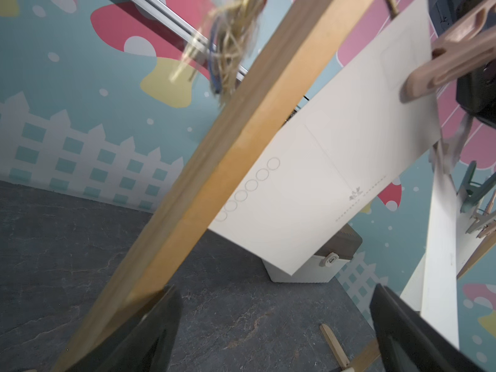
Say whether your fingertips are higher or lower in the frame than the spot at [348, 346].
higher
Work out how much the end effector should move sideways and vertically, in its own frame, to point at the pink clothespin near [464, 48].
3.9 in to the right / 3.8 in up
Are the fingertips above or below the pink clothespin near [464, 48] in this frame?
below
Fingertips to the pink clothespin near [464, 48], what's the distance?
6.0 in
